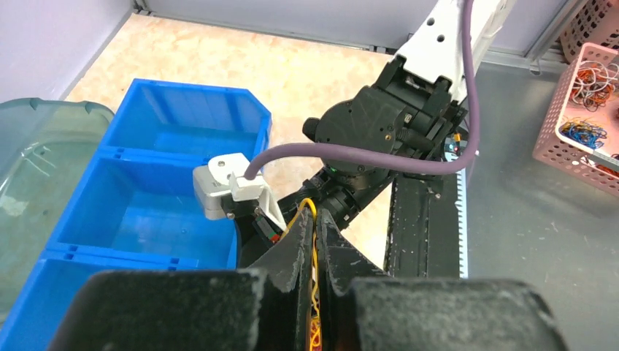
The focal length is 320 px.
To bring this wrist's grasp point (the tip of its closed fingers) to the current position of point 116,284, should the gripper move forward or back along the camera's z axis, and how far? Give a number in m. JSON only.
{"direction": "back", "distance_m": 0.117}

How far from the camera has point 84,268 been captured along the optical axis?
1.459 feet

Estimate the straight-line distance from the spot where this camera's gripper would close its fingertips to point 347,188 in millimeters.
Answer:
129

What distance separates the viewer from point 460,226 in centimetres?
54.7

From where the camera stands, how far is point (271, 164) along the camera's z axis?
60.1cm

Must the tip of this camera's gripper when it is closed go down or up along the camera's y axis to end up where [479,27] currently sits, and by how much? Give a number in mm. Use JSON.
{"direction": "up", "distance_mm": 150}

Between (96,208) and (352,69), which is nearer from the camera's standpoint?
(96,208)

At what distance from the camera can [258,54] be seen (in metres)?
0.744

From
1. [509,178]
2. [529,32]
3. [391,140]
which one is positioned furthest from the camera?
[529,32]

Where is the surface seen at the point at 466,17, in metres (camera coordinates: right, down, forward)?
(0.130, -0.135, 0.268)

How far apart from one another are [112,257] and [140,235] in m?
0.132

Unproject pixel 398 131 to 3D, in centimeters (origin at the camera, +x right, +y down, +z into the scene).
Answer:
(6.3, -3.3, 23.6)

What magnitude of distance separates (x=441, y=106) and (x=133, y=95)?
0.495 m

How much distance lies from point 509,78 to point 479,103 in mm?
120

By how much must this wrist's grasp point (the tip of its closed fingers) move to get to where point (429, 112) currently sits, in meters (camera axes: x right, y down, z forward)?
(0.102, -0.075, 0.131)

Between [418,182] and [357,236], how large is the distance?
0.158 meters

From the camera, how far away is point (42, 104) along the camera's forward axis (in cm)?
55.9

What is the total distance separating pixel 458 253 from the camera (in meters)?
0.522

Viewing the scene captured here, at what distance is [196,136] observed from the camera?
62.4 centimetres

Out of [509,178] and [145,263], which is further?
[509,178]

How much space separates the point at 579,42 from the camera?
716mm

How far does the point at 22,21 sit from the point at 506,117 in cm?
97.5

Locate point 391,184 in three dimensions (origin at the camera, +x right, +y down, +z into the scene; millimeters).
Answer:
(143, 17, 588)

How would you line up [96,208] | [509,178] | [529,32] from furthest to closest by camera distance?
1. [529,32]
2. [509,178]
3. [96,208]

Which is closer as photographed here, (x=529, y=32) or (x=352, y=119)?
(x=352, y=119)

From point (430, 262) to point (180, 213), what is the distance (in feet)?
1.410

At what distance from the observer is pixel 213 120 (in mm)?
606
